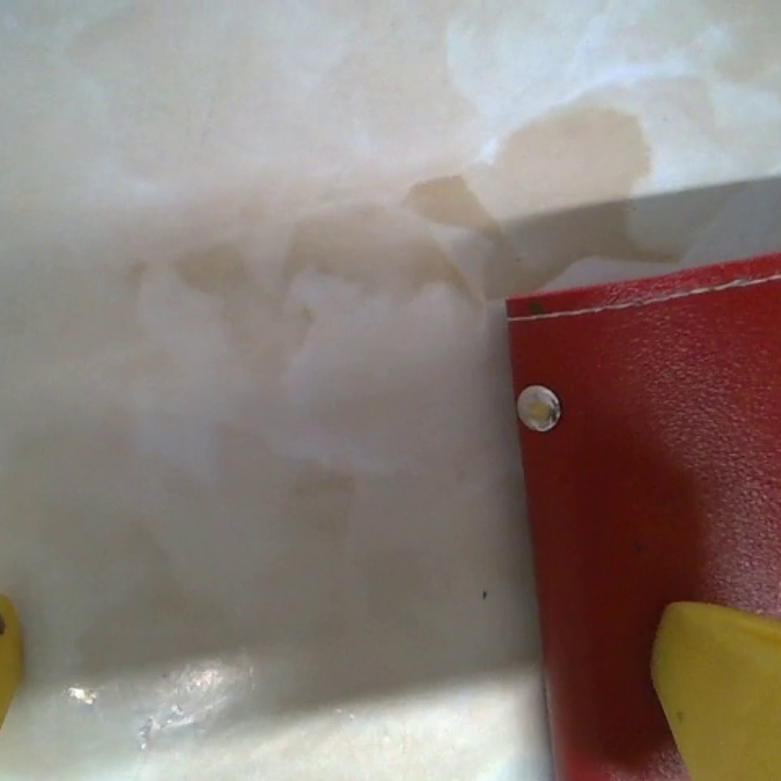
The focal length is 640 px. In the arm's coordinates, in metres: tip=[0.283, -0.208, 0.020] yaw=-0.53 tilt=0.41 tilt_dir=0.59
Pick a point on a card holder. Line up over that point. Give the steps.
Card holder: pixel (702, 472)
Where the gripper would land: (328, 606)
Gap right in the image ≈ 0.050 m
Gap up in the image ≈ 0.023 m
Image right, in the arm's axes = (cos(yaw), sin(yaw)) = (cos(-0.53), sin(-0.53)) = (0.863, -0.506)
Image up, in the arm's axes = (-sin(yaw), cos(yaw)) = (0.506, 0.863)
Move = gap right × image right + gap up × image up = 0.050 × (0.863, -0.506) + 0.023 × (0.506, 0.863) = (0.055, -0.005) m
New position = tip + move = (0.283, -0.208) + (0.055, -0.005) = (0.338, -0.213) m
Length of the move = √(0.055² + (-0.005)²) = 0.055 m
Already lined up (within 0.02 m)? 0.055 ≥ 0.02, so no
